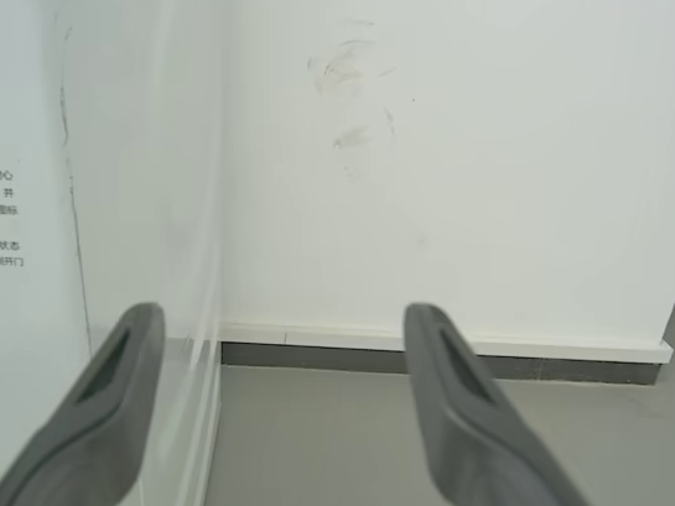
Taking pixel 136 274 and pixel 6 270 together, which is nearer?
pixel 6 270

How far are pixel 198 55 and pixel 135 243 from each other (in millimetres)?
249

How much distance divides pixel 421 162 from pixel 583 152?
0.695 ft

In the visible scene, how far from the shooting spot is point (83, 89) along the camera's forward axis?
0.712 ft

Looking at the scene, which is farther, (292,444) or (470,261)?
(470,261)

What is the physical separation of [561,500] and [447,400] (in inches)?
0.83

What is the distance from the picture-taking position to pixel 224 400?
34.91 inches

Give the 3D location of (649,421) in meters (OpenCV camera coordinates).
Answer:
(0.456, 0.248, 0.928)

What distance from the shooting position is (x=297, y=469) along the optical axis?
30.54 inches

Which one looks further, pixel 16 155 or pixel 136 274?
pixel 136 274

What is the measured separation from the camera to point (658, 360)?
3.169 feet

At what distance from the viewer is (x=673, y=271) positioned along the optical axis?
0.921 metres

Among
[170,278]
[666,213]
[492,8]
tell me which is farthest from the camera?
[666,213]

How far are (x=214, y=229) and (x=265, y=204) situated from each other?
0.183 meters

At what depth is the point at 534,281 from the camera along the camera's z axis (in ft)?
3.026

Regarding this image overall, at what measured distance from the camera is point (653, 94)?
2.705ft

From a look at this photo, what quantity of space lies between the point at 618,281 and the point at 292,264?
47.3 cm

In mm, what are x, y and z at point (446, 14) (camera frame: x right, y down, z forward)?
(130, -291, 778)

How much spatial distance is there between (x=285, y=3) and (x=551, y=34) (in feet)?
1.080

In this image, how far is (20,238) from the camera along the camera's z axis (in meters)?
0.213

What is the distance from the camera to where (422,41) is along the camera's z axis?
79.0 centimetres

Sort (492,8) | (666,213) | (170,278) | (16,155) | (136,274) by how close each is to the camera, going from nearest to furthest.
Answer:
(16,155)
(136,274)
(170,278)
(492,8)
(666,213)

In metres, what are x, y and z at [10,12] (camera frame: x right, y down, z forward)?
(-0.101, -0.075, 0.183)
